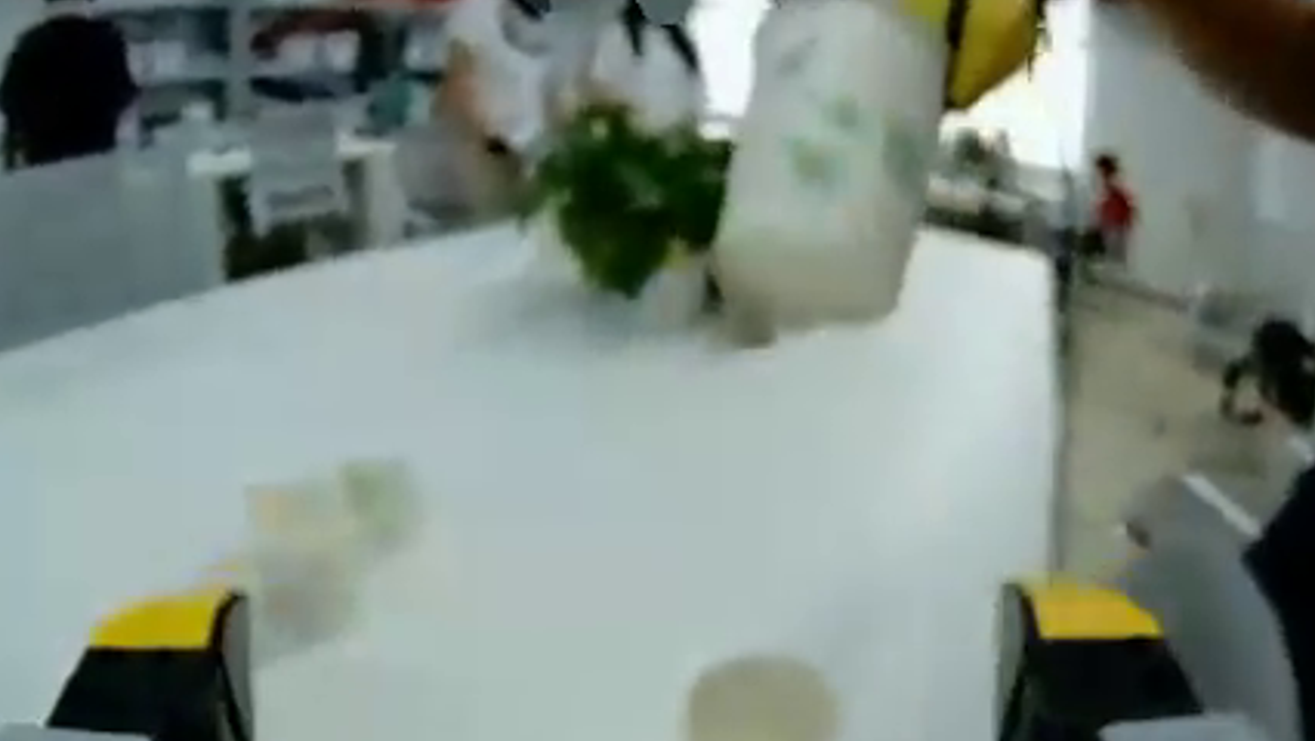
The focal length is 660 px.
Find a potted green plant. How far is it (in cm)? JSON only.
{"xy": [625, 192], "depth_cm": 79.5}
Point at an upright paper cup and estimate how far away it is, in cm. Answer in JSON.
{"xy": [757, 727], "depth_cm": 24.2}
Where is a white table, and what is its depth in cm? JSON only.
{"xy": [473, 362], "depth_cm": 80.0}
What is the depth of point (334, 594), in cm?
36.8
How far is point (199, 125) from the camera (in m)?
4.294
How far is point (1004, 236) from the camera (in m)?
2.868
